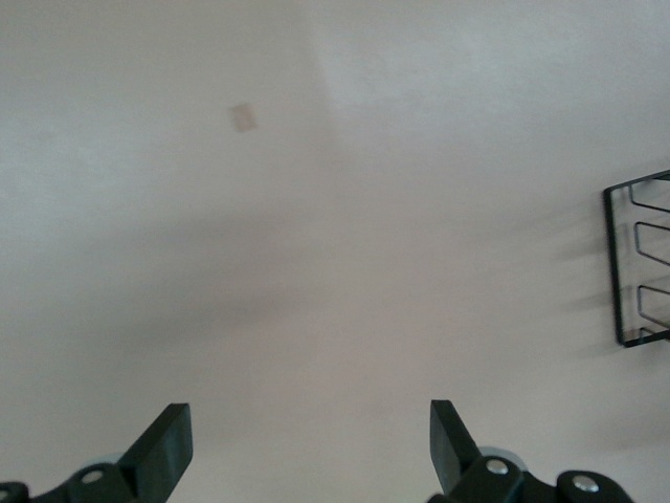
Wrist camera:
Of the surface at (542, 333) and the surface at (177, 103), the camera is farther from the surface at (542, 333).
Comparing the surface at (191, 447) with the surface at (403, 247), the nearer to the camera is the surface at (191, 447).
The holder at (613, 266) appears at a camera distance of 52.9 centimetres.
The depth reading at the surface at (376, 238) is 50.8 centimetres.
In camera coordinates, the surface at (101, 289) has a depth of 50.9 centimetres.
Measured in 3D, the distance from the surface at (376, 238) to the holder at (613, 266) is 31.8 centimetres.
